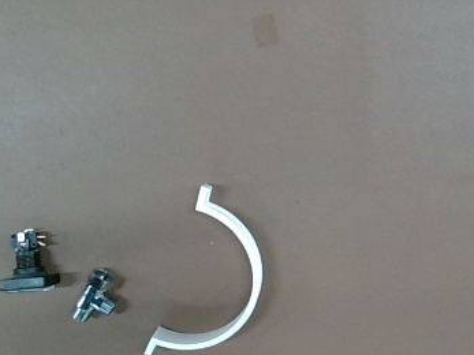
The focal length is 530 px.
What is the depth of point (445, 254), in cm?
55.7
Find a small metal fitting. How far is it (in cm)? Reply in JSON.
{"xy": [93, 301], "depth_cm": 56.3}
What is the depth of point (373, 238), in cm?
55.6
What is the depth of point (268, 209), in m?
0.554
